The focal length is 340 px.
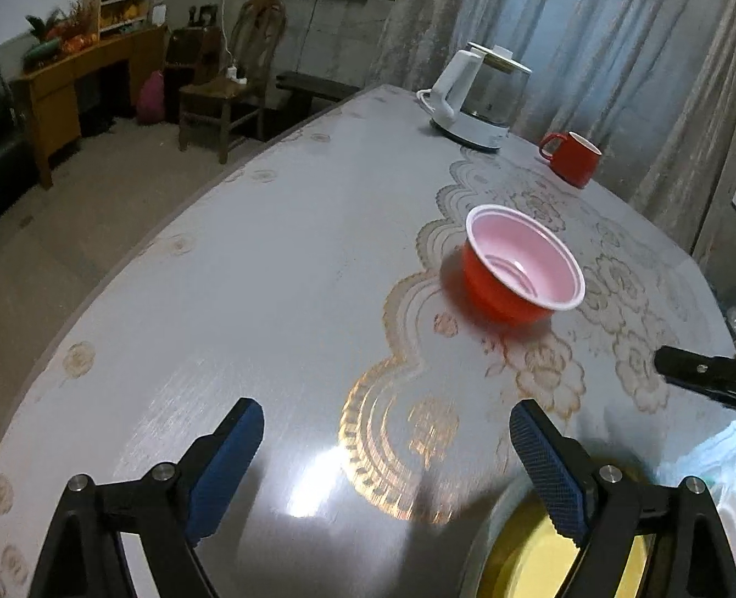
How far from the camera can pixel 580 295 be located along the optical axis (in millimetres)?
231

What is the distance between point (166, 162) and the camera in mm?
1616

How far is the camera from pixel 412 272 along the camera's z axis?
0.912 ft

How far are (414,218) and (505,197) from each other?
0.573ft

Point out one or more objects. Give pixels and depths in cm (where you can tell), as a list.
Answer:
- yellow plate (531, 582)
- red bowl (523, 263): 29.9 cm

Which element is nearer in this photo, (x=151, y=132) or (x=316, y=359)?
(x=316, y=359)

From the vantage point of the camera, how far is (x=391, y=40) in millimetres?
1377

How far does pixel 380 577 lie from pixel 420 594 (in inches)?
0.99

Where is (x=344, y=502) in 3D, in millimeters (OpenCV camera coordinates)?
(-14, 107, 155)

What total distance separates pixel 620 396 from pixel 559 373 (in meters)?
0.083

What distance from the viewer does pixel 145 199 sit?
1.389 metres

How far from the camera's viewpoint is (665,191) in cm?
118.3

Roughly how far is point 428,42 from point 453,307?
67.86 inches

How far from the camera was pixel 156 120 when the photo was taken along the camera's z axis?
1.896 m

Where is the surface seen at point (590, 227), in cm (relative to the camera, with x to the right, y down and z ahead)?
(35.6, -11.9, 45.0)

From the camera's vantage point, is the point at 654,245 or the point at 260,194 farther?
the point at 654,245

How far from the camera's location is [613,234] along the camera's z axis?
1.532 ft

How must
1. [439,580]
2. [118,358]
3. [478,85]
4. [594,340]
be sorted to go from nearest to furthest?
[439,580], [118,358], [594,340], [478,85]
